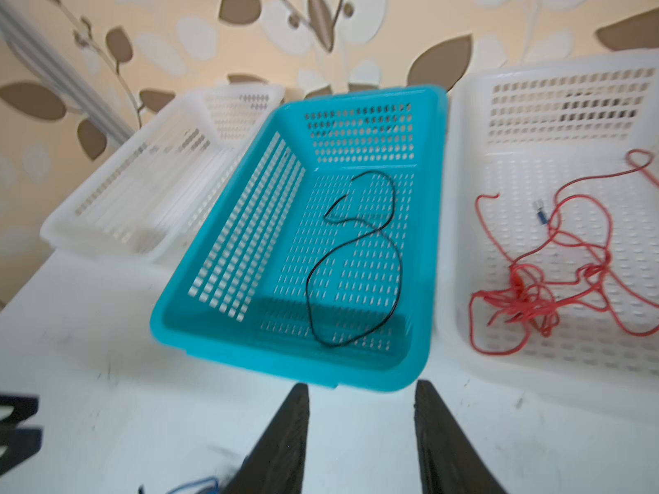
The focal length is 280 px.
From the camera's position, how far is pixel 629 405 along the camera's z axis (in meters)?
0.14

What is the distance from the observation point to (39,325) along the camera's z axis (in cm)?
51.3

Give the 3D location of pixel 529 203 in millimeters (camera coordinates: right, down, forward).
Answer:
(256, -51, 327)

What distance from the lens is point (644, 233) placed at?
0.850ft

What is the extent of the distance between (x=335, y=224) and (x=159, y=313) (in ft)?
0.77

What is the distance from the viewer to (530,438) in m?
0.22

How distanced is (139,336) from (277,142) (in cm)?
33.1

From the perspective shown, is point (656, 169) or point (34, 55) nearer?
point (656, 169)

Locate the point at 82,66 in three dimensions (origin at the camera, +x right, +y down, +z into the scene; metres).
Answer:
(-0.495, -0.341, 0.610)

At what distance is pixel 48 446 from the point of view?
38.0 centimetres

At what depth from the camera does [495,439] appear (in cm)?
23.0

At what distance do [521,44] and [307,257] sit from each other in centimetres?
40.4

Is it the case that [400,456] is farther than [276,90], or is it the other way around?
[276,90]

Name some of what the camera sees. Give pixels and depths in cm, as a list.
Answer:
- teal basket [230, 239]: 35.8 cm

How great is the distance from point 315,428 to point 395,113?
14.74 inches

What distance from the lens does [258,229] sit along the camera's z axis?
1.296 ft

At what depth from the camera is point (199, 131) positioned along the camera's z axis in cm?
63.0

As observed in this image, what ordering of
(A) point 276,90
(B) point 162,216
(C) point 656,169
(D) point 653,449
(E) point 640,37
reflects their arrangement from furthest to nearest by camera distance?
(B) point 162,216 > (A) point 276,90 > (E) point 640,37 > (C) point 656,169 > (D) point 653,449
